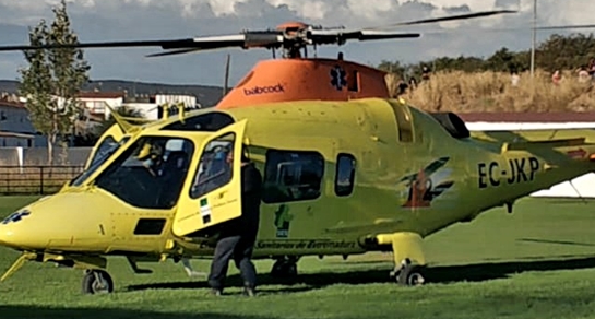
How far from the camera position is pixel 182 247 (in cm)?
1825

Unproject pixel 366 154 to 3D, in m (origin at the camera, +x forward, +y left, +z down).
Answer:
(19.85, -0.87, -0.06)

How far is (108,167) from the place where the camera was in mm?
18090

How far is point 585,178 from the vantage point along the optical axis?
5371cm

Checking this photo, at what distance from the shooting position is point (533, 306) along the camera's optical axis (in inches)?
665

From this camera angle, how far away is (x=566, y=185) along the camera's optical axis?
5580cm

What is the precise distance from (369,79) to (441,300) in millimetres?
4161

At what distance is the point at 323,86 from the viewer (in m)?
20.0

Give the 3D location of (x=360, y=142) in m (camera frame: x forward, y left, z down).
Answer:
(19.83, -0.80, -0.22)

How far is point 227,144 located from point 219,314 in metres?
3.01

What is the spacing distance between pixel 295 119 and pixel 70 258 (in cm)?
347

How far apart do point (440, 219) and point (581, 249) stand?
21.9 feet

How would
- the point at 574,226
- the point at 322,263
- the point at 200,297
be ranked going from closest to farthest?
the point at 200,297 < the point at 322,263 < the point at 574,226

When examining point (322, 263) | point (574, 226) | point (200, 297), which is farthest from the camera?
point (574, 226)

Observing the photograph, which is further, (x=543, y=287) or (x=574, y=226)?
(x=574, y=226)

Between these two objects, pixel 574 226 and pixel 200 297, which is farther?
pixel 574 226

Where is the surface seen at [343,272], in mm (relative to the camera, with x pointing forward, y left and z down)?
(21627, -634, 1564)

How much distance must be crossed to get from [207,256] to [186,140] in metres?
1.44

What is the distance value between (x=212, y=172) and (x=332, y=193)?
6.62 feet

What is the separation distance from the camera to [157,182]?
1809 cm

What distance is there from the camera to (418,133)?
20.6 meters

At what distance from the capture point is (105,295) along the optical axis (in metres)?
17.7
